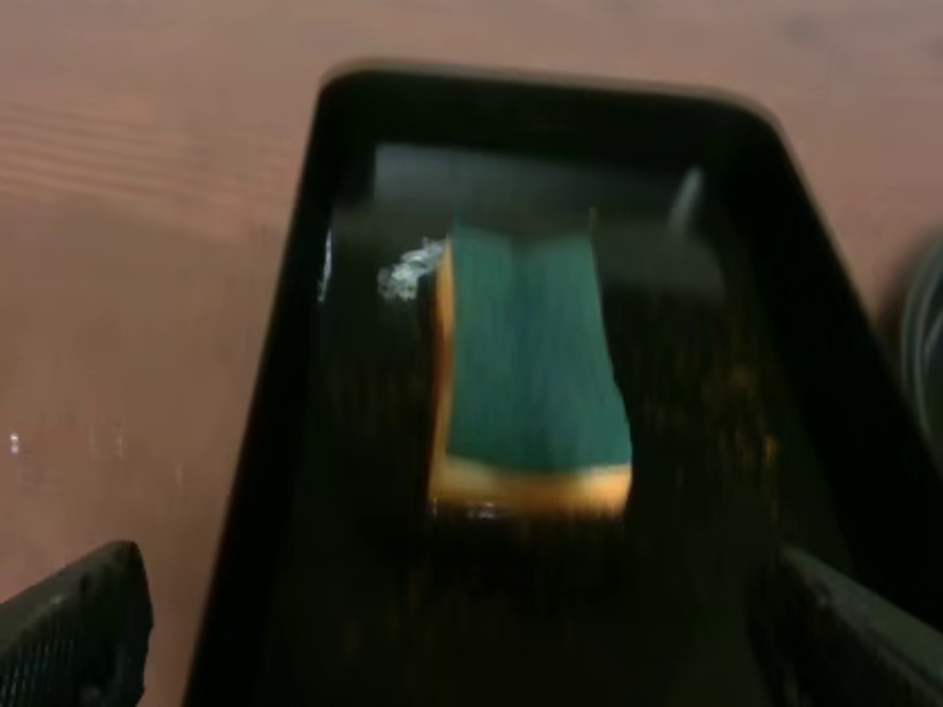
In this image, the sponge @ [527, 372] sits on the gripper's right.
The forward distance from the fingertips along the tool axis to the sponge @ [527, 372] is 0.117 m.
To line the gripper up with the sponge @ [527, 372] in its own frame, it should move 0.023 m right and 0.035 m down.
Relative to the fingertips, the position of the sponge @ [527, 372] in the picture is higher.
